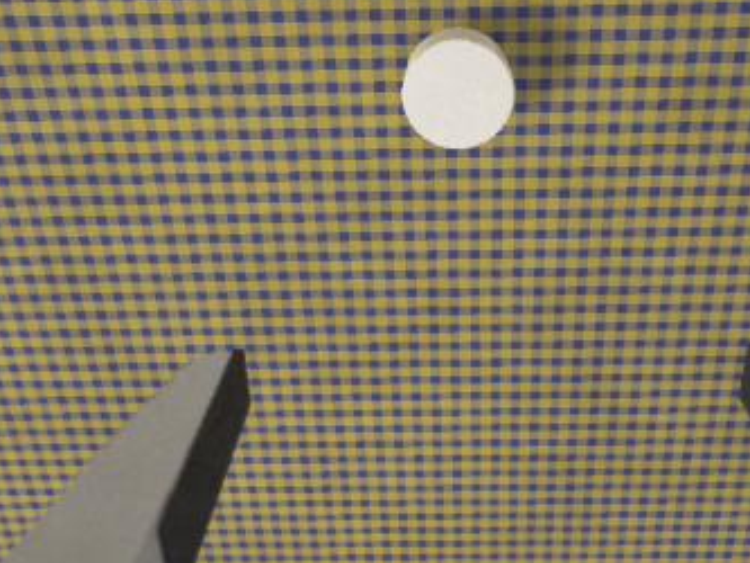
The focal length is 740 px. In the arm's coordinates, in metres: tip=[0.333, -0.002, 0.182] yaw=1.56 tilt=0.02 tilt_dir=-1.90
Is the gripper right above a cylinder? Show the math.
Cylinder: at (458, 88)
Spot straight below the gripper: (470, 100)
Offset right in the picture ≈ -0.005 m
Offset up in the picture ≈ 0.004 m
Picture right, in the arm's axes = (cos(yaw), sin(yaw)) = (cos(1.56), sin(1.56)) = (0.011, 1.000)
Picture up, in the arm's axes = (-sin(yaw), cos(yaw)) = (-1.000, 0.011)
Move = offset right × picture right + offset up × picture up = -0.005 × (0.011, 1.000) + 0.004 × (-1.000, 0.011) = (-0.004, -0.005) m
Goal = tip + move = (0.333, -0.002) + (-0.004, -0.005) = (0.329, -0.007) m
Distance to move = √((-0.004)² + (-0.005)²) = 0.006 m
Lined up (within 0.02 m)? 0.006 < 0.02, so yes
